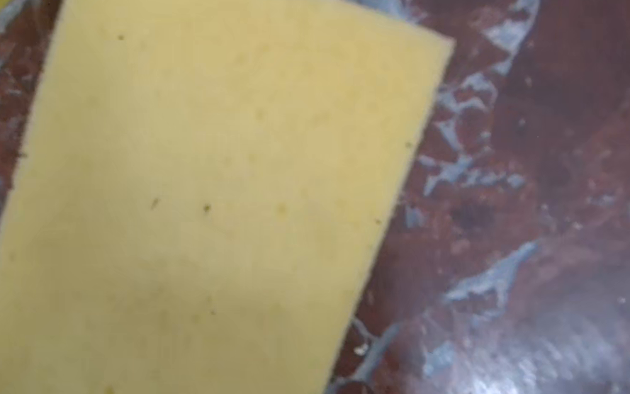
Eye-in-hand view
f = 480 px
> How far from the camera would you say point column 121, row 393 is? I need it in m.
0.079 m
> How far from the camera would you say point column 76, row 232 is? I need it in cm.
7.7 cm
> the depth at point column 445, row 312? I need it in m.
0.115 m
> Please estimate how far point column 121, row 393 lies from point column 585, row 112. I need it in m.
0.105 m
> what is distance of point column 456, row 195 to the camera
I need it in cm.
11.4 cm
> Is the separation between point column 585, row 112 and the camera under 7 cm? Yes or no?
No
